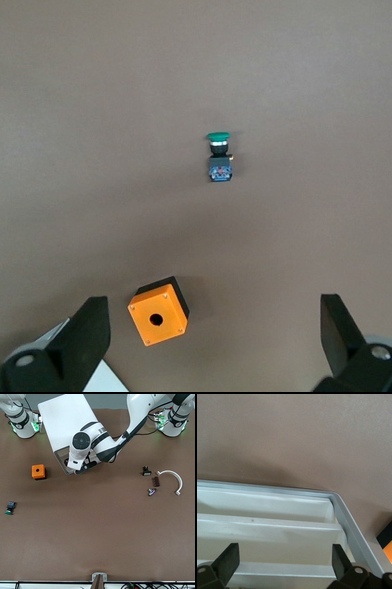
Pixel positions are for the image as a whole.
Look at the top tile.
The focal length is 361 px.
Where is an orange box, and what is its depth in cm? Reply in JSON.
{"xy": [158, 310], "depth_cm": 59.2}
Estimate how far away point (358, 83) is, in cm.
58.7
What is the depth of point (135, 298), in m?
0.608
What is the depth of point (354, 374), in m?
0.095
